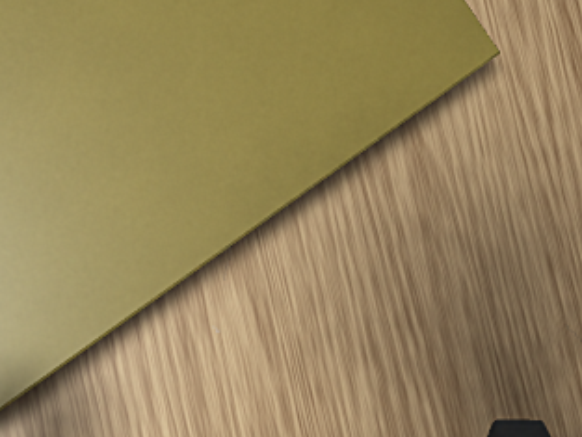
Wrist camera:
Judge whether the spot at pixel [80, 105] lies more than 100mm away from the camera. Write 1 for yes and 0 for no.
1
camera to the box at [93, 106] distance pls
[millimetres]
201mm.
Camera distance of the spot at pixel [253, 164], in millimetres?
213mm.
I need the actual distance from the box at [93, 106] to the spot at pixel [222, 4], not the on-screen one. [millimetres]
48mm.
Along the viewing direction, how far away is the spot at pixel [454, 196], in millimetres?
255mm.
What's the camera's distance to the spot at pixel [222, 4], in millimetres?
216mm.
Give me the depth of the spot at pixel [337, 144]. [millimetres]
221mm.
